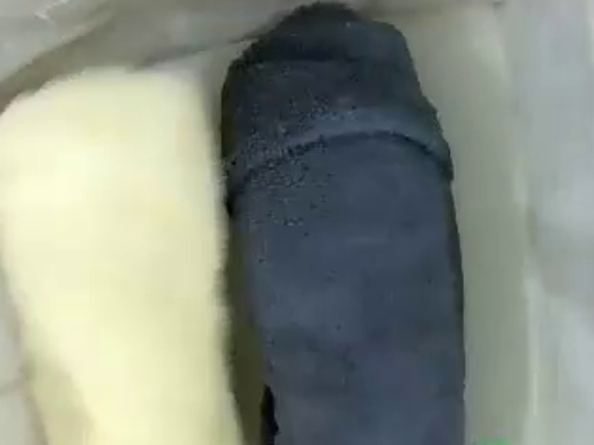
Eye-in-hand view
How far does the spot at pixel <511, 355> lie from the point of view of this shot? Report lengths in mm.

287

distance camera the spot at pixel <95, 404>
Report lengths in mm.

227

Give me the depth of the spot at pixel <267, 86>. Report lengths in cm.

22.7

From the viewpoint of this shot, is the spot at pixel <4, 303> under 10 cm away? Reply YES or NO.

NO

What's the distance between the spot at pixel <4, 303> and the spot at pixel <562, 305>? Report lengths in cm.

21.4

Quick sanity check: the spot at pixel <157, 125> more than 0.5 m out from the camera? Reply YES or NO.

NO

